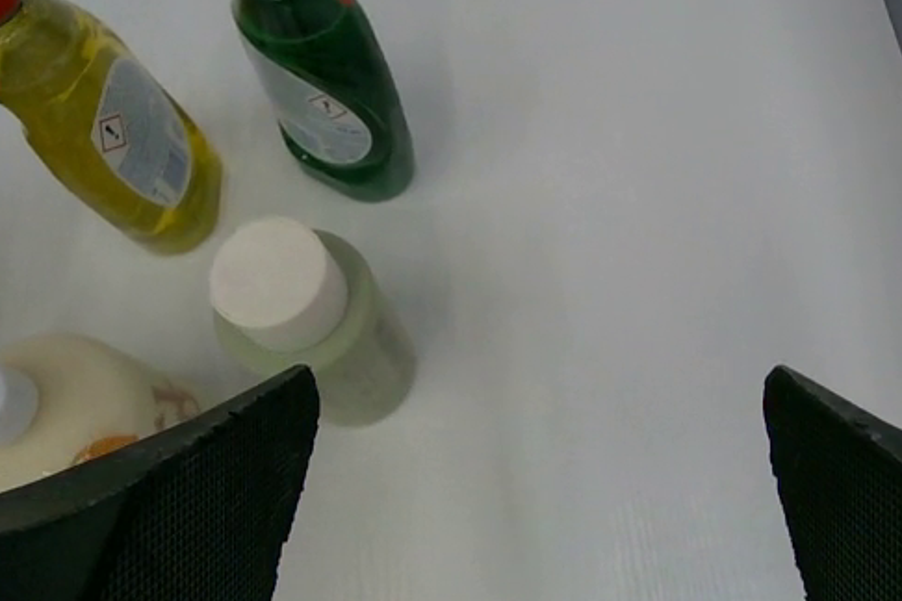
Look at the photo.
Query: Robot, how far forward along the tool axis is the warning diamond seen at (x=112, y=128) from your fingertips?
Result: 20.1 centimeters
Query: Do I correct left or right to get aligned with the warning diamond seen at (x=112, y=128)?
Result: left
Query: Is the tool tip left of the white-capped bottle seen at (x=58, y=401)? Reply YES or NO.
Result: NO
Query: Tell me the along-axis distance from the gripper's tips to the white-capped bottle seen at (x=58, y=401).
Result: 6.6 centimeters
